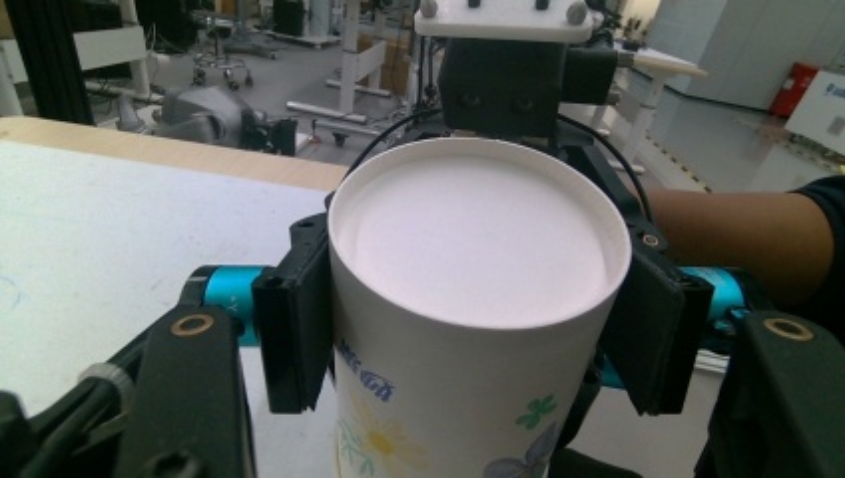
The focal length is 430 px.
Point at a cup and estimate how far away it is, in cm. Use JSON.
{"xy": [479, 259], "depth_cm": 7.9}
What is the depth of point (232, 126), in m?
1.773
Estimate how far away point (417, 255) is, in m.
0.079
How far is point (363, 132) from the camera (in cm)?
235.3
